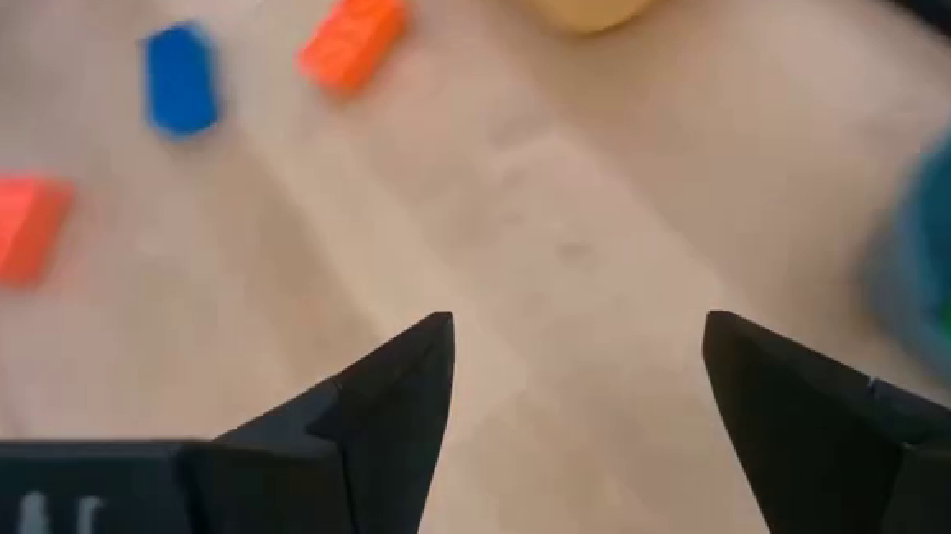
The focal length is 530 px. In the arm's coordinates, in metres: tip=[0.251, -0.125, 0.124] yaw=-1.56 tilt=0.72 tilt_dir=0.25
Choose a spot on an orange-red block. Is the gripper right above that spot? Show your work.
Orange-red block: pixel (340, 56)
Going straight down, the gripper lands at: (615, 380)
Offset right in the image ≈ -0.138 m
Offset up in the image ≈ 0.172 m
Image right, in the arm's axes = (cos(yaw), sin(yaw)) = (cos(-1.56), sin(-1.56)) = (0.011, -1.000)
Image up, in the arm's axes = (-sin(yaw), cos(yaw)) = (1.000, 0.011)
Move = offset right × image right + offset up × image up = -0.138 × (0.011, -1.000) + 0.172 × (1.000, 0.011) = (0.170, 0.140) m
Target = tip + move = (0.251, -0.125) + (0.170, 0.140) = (0.421, 0.015) m
Distance to move = √(0.170² + 0.140²) = 0.220 m
Lined up (within 0.02 m)? 0.220 ≥ 0.02, so no
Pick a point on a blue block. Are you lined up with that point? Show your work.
Blue block: pixel (181, 73)
Going straight down, the gripper lands at: (615, 380)
Offset right in the image ≈ -0.239 m
Offset up in the image ≈ 0.174 m
Image right, in the arm's axes = (cos(yaw), sin(yaw)) = (cos(-1.56), sin(-1.56)) = (0.011, -1.000)
Image up, in the arm's axes = (-sin(yaw), cos(yaw)) = (1.000, 0.011)
Move = offset right × image right + offset up × image up = -0.239 × (0.011, -1.000) + 0.174 × (1.000, 0.011) = (0.171, 0.241) m
Target = tip + move = (0.251, -0.125) + (0.171, 0.241) = (0.422, 0.116) m
Distance to move = √(0.171² + 0.241²) = 0.296 m
Lined up (within 0.02 m)? 0.296 ≥ 0.02, so no
